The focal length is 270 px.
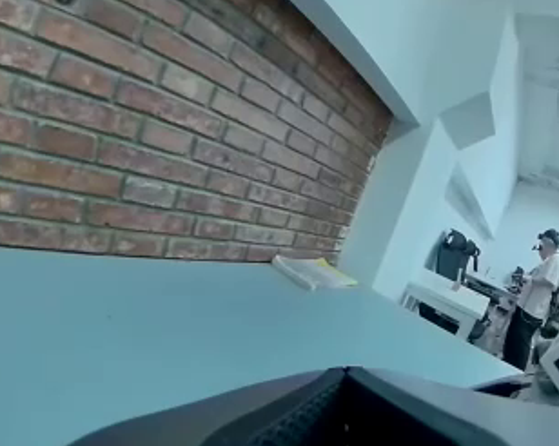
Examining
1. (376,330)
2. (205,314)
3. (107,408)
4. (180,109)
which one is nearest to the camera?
(107,408)

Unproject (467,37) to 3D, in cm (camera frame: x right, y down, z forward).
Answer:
(71.5, -77.6, 82.0)

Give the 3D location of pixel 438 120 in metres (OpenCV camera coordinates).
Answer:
(0.611, -0.419, 0.930)

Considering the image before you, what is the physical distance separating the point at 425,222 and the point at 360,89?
2.249 ft

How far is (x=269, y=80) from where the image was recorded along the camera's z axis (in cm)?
65.9

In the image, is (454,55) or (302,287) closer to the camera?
(302,287)

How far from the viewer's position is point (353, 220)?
1112 millimetres

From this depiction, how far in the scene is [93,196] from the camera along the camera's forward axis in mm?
508

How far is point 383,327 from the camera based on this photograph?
65.7 centimetres

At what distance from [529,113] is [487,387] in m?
4.090

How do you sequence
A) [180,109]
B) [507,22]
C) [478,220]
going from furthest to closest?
[478,220]
[507,22]
[180,109]

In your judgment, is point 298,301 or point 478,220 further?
point 478,220

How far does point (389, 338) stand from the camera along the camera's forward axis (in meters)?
0.598

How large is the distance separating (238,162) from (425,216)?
899 mm

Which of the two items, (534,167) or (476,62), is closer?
(476,62)

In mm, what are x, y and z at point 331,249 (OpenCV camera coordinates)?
(206, 106, 1084)

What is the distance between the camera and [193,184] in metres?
0.639

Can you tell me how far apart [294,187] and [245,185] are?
178mm

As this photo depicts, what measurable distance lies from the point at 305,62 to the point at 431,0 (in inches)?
21.78

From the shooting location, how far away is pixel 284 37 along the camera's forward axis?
0.630 metres

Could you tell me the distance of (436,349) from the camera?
0.595 m

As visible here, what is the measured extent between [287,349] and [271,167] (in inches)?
19.10

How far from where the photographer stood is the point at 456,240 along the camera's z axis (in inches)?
82.52
